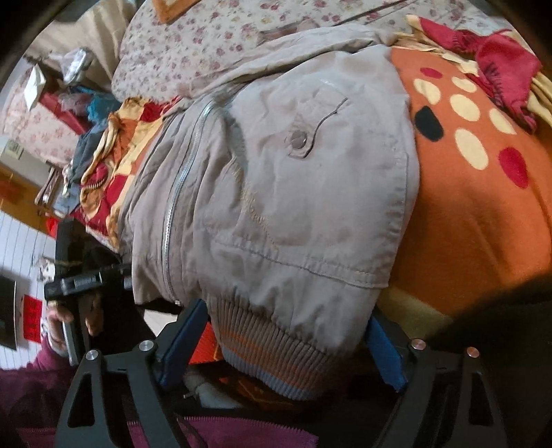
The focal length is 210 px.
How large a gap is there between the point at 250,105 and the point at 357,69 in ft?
0.365

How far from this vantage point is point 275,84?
0.556 ft

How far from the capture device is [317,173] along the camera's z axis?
118 mm

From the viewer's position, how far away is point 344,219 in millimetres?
102

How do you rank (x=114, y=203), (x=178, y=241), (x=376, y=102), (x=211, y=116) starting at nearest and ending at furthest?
1. (x=376, y=102)
2. (x=178, y=241)
3. (x=211, y=116)
4. (x=114, y=203)

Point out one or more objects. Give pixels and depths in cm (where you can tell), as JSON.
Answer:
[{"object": "snap pocket", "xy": [298, 140], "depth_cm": 13.5}, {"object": "floral sheet", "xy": [207, 45]}, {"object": "orange spotted blanket", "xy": [483, 207]}, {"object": "red cloth", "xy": [500, 59]}, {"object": "maroon sleeve", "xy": [35, 379]}]

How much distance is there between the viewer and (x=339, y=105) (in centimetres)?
12.4

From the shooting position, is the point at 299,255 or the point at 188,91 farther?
the point at 188,91

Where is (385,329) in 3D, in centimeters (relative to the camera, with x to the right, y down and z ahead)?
(4.7, 3.7, 7.8)

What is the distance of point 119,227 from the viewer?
0.855 ft

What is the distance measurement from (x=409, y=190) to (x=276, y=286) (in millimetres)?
88

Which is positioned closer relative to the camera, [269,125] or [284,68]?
[269,125]

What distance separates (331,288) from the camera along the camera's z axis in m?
0.098

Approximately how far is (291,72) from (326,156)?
0.526ft

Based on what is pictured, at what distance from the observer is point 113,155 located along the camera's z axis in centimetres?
52.8

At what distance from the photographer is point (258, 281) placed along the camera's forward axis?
0.120m

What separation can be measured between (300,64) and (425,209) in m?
0.217

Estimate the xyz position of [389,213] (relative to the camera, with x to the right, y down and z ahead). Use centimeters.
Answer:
(5.5, -1.5, 9.3)
